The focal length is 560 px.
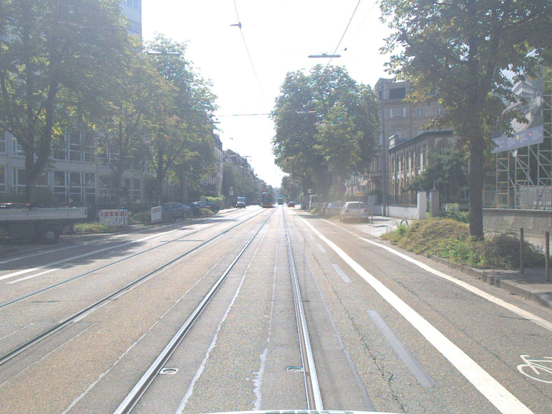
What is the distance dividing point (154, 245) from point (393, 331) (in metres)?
13.8

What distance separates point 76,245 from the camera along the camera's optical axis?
2082 centimetres

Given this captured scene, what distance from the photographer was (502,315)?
7997 millimetres

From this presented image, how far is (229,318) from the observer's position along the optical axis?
7.48 m

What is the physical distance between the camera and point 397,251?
17178 millimetres

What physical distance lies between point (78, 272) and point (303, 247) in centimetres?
777

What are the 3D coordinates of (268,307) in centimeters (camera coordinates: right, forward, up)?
(-10, 833, -143)

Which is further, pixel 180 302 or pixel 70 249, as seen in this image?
pixel 70 249

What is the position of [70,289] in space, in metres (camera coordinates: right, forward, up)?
(-3.73, 10.14, -1.42)

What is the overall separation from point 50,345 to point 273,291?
4.17 m

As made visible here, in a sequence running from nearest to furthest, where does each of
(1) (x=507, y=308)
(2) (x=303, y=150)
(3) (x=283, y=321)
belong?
(3) (x=283, y=321) → (1) (x=507, y=308) → (2) (x=303, y=150)

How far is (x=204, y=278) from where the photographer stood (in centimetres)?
1118

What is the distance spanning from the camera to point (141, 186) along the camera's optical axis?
6772cm

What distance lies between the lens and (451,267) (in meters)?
13.7

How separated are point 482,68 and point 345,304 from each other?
8687 millimetres

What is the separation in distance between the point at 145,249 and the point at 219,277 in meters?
7.42

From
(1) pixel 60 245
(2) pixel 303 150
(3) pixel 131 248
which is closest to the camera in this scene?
(3) pixel 131 248

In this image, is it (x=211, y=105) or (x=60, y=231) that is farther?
(x=211, y=105)

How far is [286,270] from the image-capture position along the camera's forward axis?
12280 mm

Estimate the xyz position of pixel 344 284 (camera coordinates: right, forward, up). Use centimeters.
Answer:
(129, 1043, -139)

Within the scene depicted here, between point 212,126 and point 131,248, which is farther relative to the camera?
point 212,126

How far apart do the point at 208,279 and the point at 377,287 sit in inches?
132

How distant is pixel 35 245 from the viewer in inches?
817
